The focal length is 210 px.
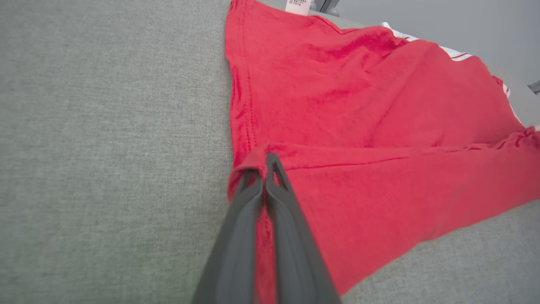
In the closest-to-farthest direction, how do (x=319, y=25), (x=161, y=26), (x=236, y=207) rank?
1. (x=236, y=207)
2. (x=161, y=26)
3. (x=319, y=25)

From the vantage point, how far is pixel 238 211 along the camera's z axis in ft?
0.225

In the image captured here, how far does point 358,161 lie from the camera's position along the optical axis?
0.504 feet

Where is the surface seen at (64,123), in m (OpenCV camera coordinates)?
(-0.120, -0.014, 0.116)

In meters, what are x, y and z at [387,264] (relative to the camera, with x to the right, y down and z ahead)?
(0.077, 0.076, 0.131)

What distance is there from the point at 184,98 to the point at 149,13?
10.4 cm

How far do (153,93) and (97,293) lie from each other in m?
0.115

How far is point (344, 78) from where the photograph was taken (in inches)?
7.64

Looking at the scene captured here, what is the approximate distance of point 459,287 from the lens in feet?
0.451

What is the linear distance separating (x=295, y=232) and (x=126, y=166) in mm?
103

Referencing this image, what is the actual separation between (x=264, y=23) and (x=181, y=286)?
0.744ft

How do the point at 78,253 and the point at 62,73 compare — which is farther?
the point at 62,73

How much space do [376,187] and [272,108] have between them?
0.096 metres

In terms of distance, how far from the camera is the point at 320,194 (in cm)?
13.7

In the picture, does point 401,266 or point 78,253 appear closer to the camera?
point 78,253

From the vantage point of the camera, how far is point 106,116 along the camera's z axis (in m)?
0.124

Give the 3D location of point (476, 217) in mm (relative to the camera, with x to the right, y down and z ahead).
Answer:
(176, 60, 167)

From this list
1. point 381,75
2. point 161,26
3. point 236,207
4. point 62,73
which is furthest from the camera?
point 381,75

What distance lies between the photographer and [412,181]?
158 millimetres

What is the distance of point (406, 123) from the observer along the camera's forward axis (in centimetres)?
19.3

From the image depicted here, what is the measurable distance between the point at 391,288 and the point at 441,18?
74.7 centimetres

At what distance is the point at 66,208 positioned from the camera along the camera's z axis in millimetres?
99
